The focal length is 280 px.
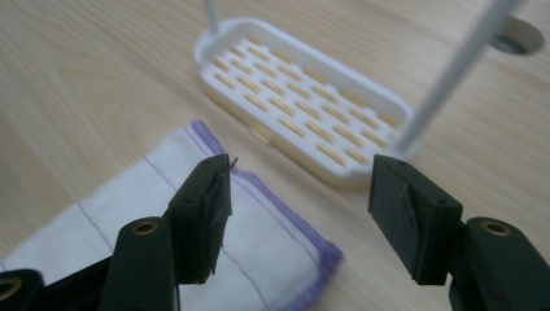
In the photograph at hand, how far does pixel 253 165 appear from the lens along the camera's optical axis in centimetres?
18.6

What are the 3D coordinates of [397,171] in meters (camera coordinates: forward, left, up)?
(0.087, -0.038, -0.005)

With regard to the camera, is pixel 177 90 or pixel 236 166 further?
pixel 177 90

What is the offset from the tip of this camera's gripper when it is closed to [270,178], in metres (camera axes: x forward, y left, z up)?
(0.069, 0.011, -0.006)

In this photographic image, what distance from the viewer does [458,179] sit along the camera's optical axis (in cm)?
17.5

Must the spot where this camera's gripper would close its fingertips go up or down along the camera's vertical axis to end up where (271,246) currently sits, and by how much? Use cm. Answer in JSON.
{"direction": "down", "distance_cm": 4.3}

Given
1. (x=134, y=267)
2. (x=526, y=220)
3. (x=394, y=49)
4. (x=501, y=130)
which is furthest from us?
(x=394, y=49)

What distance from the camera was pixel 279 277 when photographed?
0.153 metres

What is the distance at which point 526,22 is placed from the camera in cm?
24.1

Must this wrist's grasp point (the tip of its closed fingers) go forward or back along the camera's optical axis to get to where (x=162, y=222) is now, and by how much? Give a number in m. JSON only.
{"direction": "back", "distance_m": 0.045}

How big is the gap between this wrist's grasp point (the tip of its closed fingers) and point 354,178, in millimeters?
62

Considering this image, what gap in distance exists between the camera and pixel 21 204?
18.0 centimetres

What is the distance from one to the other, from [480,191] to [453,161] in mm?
23

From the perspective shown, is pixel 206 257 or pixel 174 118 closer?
pixel 206 257

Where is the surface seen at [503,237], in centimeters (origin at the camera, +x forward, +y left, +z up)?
(6.2, -5.1, -1.8)

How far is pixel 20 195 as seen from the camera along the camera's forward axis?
7.19 inches

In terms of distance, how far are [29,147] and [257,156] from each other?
16.4cm

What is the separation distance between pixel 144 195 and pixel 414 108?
0.194 meters

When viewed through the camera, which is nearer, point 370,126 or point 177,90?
point 370,126

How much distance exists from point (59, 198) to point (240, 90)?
0.139 meters

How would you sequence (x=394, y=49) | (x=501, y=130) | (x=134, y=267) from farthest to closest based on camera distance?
1. (x=394, y=49)
2. (x=501, y=130)
3. (x=134, y=267)

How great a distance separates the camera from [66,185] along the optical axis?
184 mm

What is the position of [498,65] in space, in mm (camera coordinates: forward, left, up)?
(218, -176, 71)

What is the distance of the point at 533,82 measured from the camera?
0.686 ft

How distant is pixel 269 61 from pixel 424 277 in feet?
0.587

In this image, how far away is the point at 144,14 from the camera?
0.866 feet

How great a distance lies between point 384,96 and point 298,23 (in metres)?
0.117
